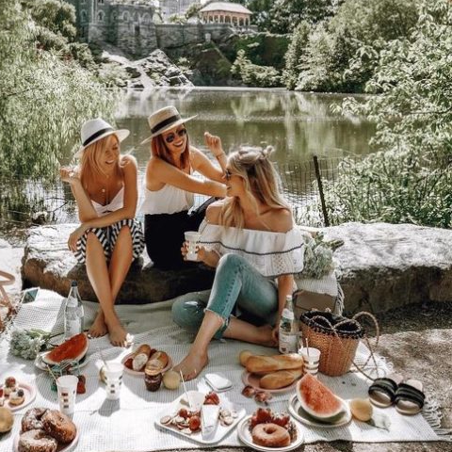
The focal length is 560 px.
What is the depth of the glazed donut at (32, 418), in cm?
231.2
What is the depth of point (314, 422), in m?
2.412
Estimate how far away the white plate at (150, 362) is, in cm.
281.3
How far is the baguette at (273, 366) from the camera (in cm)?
271.3
